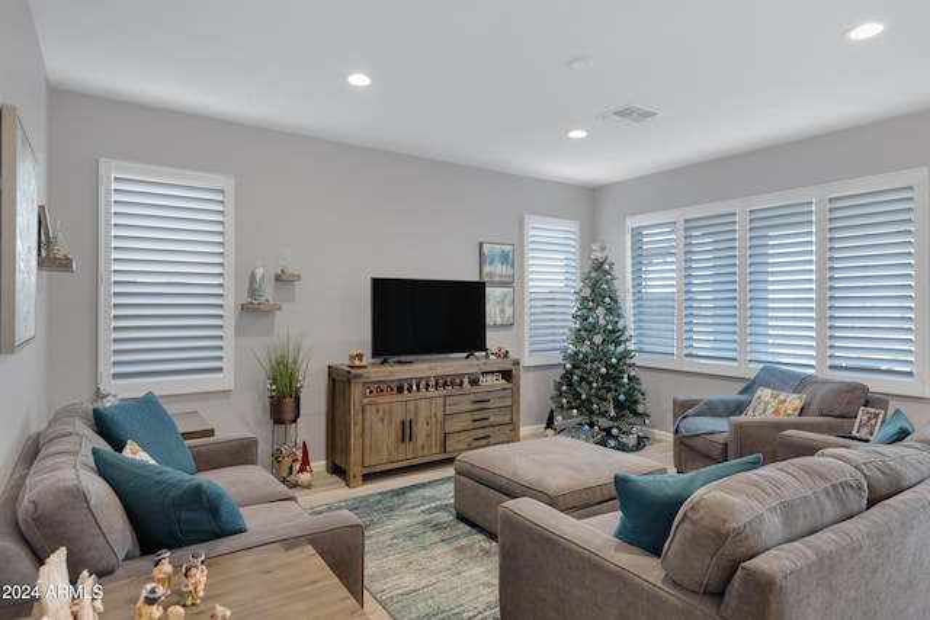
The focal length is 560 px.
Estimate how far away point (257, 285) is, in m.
4.19
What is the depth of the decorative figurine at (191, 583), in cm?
134.4
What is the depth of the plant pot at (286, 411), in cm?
414.1
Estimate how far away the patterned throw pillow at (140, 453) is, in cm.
227.0
